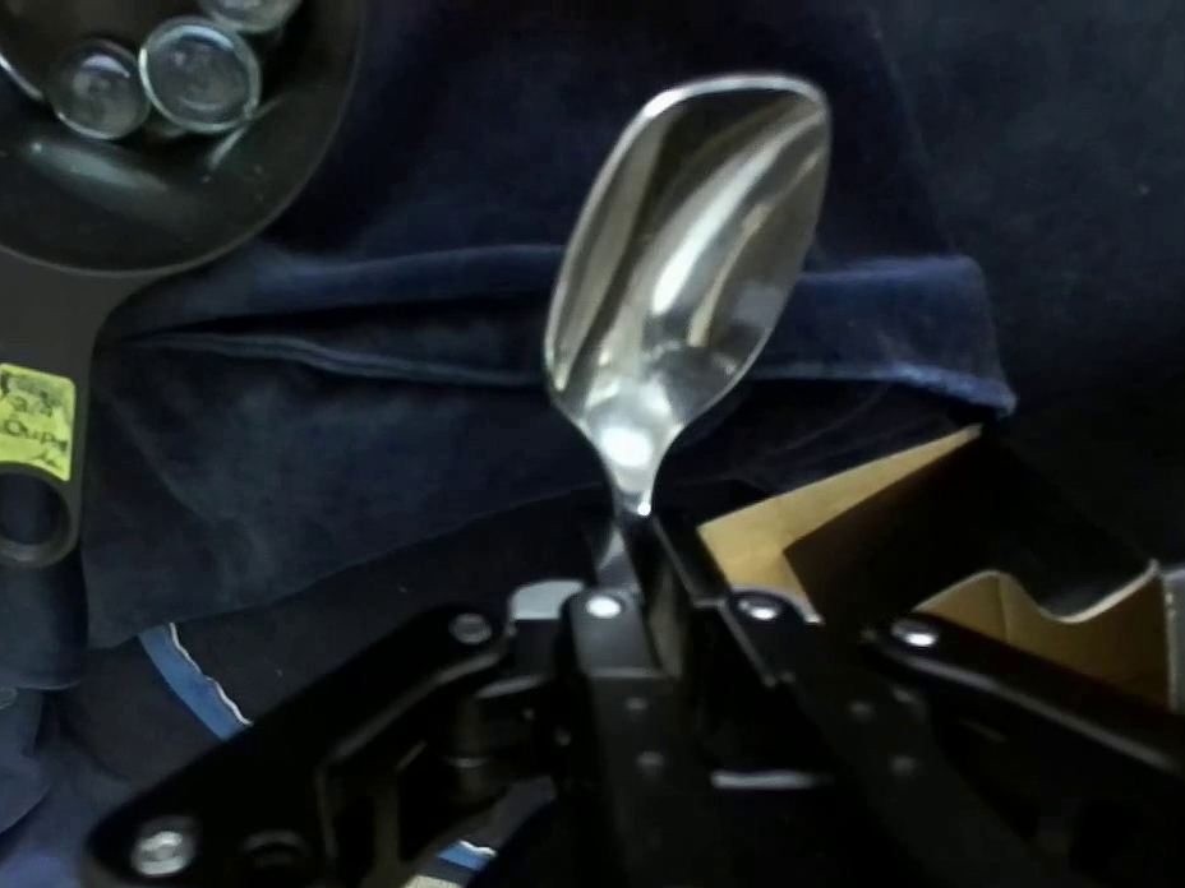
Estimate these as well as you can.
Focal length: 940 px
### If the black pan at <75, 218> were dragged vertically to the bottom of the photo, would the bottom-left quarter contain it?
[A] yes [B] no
A

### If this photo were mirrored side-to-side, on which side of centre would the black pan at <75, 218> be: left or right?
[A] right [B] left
A

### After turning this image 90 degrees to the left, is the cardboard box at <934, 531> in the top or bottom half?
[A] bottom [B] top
B

